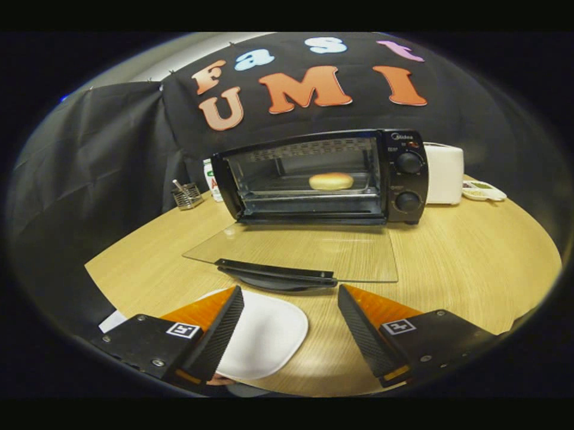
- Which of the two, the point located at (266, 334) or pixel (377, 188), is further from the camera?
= pixel (377, 188)
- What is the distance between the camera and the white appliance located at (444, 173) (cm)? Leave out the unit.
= 29.6
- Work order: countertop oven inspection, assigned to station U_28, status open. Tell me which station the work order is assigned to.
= The work order is assigned to station U_28.
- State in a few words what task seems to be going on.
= Moving bread with a toaster oven.
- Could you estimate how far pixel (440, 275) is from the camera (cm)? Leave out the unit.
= 17.2
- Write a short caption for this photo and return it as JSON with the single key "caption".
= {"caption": "A gripper faces an open toaster oven on a wooden table"}
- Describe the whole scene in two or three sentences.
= A wide fisheye view shows a wooden table with a black toaster oven whose glass door is open and a round, bread-like item inside. Two black and orange gripper jaws reach in from the bottom, near a white plate. Colourful letters hang on a black curtain behind the table.
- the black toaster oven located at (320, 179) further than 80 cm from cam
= no
